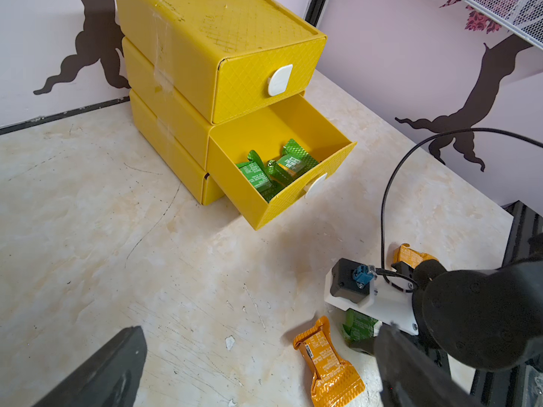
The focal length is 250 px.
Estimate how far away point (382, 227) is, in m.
0.47
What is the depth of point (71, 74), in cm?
44.6
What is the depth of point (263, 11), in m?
0.33
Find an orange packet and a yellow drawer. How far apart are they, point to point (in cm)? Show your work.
Orange packet: at (338, 384), depth ≈ 29.2 cm
Yellow drawer: at (217, 37), depth ≈ 25.9 cm
Difference across the image ≈ 38.1 cm
Depth difference = 29.2 − 25.9 = 3.3 cm
Total distance = √(difference across the image² + depth difference²) = √(38.1² + 3.3²) = 38.2 cm
